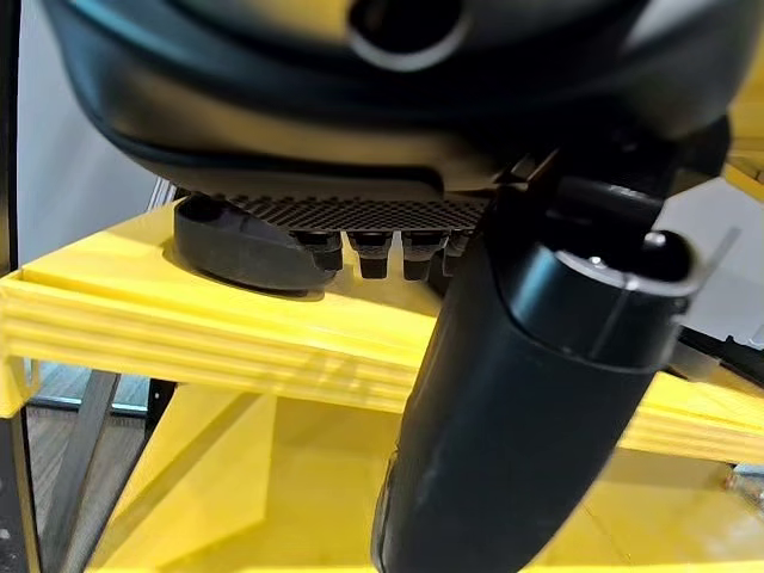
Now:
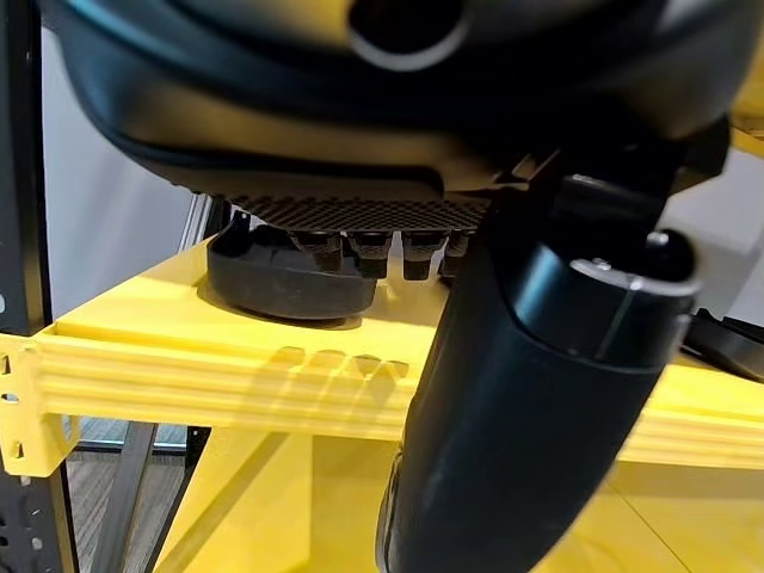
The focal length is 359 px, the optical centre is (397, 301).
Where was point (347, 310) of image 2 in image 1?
[310, 283]
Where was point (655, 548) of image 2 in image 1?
[588, 523]
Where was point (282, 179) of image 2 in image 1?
on the gripper
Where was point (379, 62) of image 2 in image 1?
on the gripper
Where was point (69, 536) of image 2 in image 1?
[26, 482]
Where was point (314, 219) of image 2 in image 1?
on the gripper
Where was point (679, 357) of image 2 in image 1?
hidden
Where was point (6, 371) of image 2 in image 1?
out of view
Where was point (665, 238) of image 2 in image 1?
on the gripper
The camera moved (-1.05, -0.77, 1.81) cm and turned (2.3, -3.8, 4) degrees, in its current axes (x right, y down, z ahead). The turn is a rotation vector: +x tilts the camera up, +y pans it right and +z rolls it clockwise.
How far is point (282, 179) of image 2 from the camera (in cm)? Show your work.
Same point in image 1: it moves with the camera, so can't triangulate
Depth by eye ~ 6.5 cm
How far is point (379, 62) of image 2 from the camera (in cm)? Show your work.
Same point in image 1: it moves with the camera, so can't triangulate
Depth by eye ~ 4.6 cm
